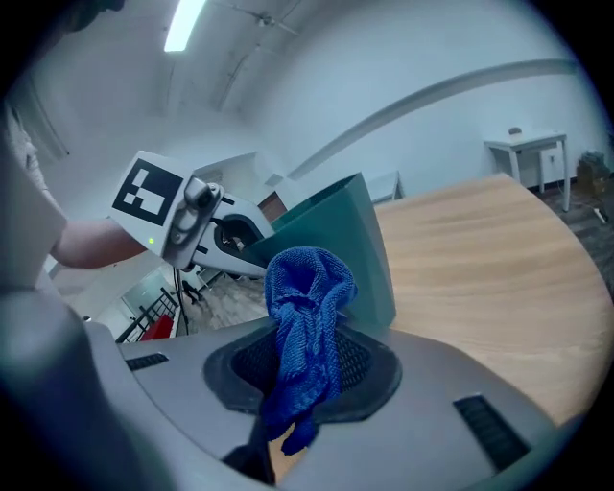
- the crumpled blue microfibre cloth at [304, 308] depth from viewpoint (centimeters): 8.9
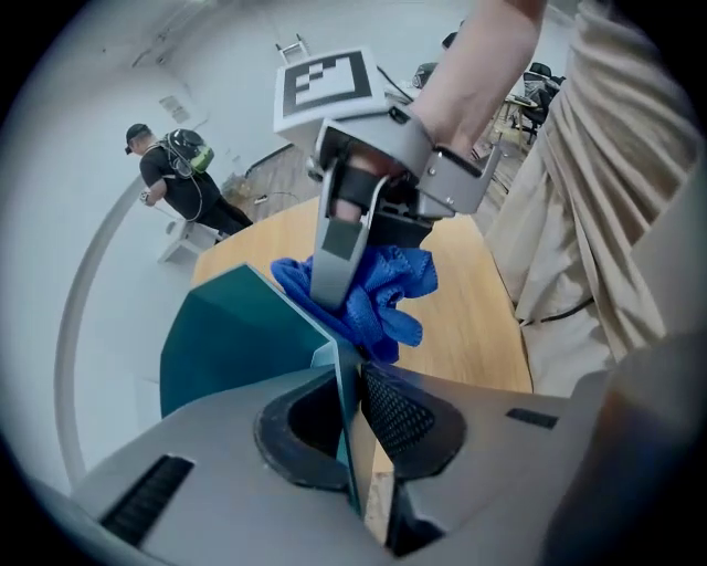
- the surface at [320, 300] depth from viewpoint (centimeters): 12.6
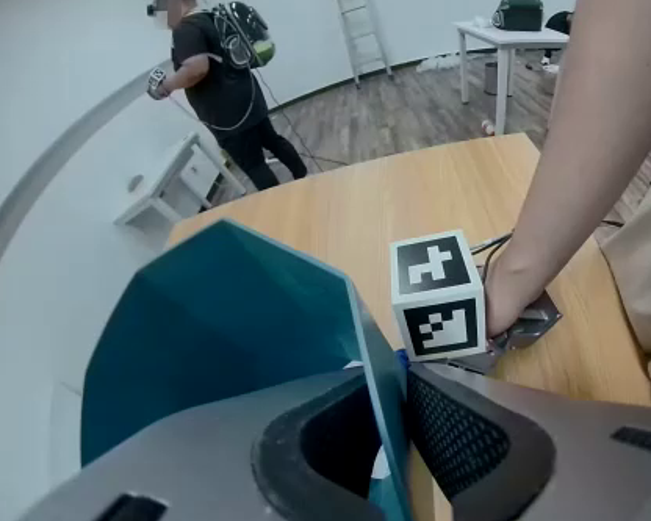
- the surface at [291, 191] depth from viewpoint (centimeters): 67.3
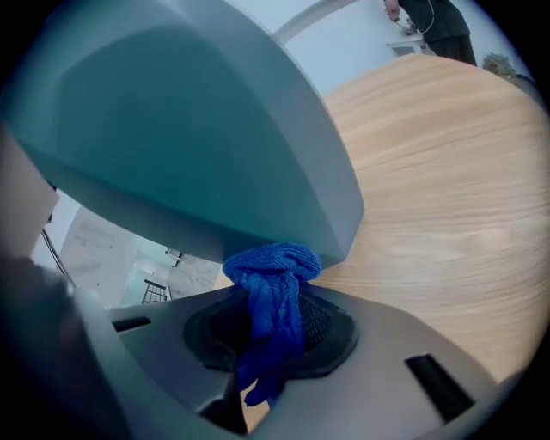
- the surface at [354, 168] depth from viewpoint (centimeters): 16.2
